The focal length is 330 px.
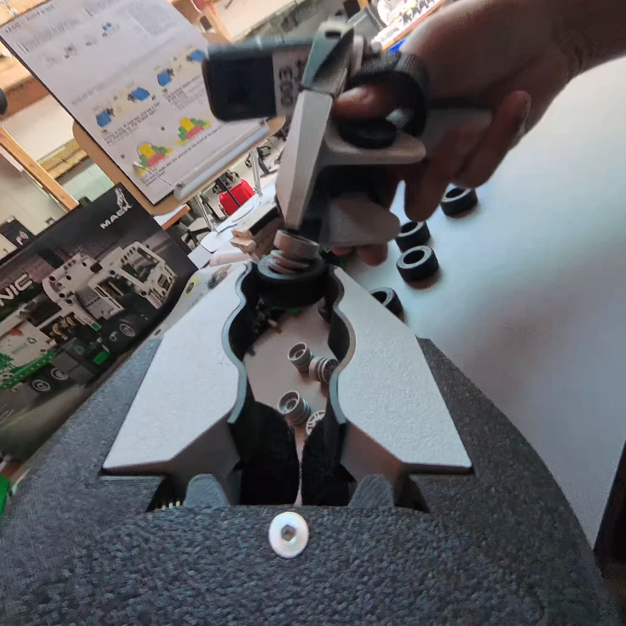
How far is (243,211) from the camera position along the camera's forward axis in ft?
2.345

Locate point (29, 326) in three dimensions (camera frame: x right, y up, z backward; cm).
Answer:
(-36.5, -1.6, -40.0)

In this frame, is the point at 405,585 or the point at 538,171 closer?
the point at 405,585

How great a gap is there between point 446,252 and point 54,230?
0.474m

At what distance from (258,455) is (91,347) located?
38.0 cm

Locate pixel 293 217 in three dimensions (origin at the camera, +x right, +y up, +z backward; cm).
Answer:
(-0.8, 3.6, -12.3)

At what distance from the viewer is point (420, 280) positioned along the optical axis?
262 mm

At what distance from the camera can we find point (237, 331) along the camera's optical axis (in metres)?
0.101

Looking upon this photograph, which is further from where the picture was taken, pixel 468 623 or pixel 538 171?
pixel 538 171

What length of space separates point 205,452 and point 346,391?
0.034 metres

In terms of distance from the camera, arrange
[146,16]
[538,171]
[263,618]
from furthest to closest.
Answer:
[146,16]
[538,171]
[263,618]

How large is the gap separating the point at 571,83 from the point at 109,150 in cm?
65.5

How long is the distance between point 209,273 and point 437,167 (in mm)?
378

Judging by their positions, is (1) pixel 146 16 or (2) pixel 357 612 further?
(1) pixel 146 16

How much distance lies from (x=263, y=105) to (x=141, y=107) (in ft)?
1.583

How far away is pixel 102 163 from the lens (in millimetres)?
539

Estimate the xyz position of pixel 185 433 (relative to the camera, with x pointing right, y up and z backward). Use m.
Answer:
(-0.027, -0.025, -0.067)

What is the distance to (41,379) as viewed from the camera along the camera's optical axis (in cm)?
41.3

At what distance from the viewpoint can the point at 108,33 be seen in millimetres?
571

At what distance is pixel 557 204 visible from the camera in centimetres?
24.6

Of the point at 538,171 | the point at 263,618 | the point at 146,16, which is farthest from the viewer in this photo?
the point at 146,16

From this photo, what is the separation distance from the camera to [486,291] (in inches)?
8.73

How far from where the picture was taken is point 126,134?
55.0cm
